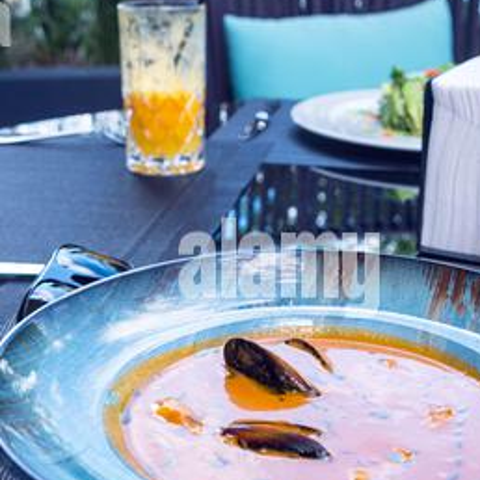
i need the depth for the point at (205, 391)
Roughly 80.3cm.
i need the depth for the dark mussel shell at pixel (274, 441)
Roughly 75.8cm.
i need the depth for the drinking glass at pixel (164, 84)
Roughly 124.1cm.
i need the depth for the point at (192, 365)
Roughly 82.6cm.
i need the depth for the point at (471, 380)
Roughly 81.9cm.
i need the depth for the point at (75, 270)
Roughly 90.6cm.
